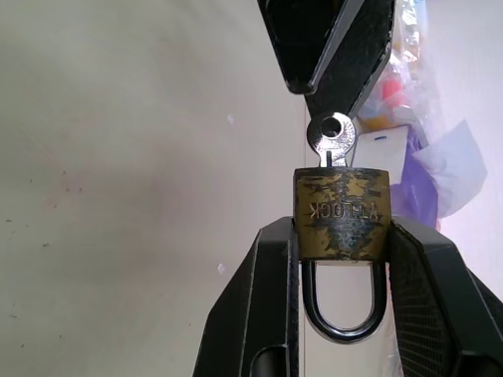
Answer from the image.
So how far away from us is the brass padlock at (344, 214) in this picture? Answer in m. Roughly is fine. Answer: ~0.09m
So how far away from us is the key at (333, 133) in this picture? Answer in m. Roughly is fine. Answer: ~0.11m
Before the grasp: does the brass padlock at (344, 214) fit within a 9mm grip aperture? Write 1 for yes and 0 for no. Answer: 0
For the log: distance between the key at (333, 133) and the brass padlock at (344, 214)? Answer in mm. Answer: ~24mm
